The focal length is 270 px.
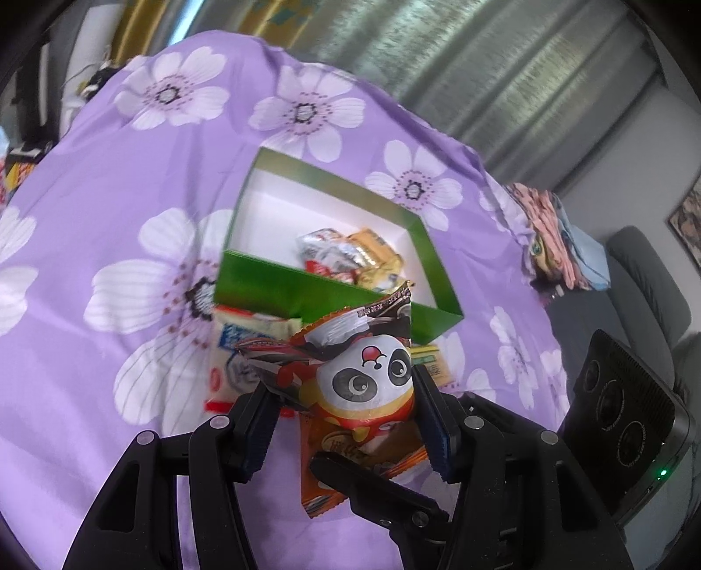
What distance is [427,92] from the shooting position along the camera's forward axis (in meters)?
0.763

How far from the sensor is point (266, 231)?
1.002ft

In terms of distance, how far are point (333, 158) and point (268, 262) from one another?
40.8 cm

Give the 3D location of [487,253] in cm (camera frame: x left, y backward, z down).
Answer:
(-35.5, -61.3, -11.7)

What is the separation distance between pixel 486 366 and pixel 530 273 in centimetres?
54.9

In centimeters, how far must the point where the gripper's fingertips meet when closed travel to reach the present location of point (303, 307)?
11.9

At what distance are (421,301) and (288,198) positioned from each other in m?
0.235

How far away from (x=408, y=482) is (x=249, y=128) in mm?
609

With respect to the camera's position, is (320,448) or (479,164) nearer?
(320,448)

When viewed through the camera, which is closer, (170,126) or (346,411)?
(346,411)

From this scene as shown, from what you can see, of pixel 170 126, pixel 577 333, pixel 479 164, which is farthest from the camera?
pixel 577 333

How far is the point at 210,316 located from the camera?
0.211 m

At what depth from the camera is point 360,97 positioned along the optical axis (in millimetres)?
440

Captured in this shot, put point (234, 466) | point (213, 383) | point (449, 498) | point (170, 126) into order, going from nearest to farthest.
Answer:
point (234, 466), point (213, 383), point (449, 498), point (170, 126)

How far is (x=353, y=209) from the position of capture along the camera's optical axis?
383mm

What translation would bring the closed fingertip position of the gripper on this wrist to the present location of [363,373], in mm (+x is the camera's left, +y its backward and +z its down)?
(-6, 41, -9)

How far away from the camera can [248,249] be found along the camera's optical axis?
276 mm

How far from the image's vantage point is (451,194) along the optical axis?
1.878 ft

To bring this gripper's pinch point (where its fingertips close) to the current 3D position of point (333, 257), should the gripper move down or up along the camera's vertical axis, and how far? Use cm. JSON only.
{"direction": "up", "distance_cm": 7.9}

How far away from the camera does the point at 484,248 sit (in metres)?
0.609

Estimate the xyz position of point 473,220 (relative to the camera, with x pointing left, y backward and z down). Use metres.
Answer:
(-0.310, -0.595, -0.194)

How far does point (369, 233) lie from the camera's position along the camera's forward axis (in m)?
0.363

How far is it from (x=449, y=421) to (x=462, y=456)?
0.51 inches

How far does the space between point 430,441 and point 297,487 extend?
0.137 metres

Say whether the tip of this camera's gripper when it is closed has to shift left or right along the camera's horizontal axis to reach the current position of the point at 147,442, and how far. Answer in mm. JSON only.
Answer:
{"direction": "left", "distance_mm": 61}

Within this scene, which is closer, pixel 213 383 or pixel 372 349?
pixel 372 349

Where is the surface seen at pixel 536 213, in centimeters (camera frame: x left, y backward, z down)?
(-58.6, -65.9, -26.8)
